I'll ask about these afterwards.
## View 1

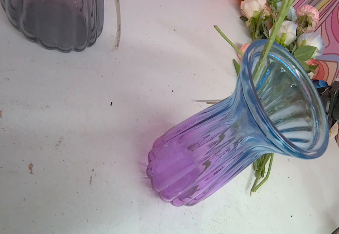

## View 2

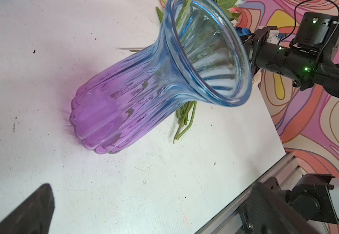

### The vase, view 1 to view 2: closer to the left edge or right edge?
Left edge.

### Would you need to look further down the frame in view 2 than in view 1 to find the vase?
No.

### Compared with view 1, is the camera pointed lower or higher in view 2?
Lower.

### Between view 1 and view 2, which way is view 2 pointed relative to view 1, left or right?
Right.

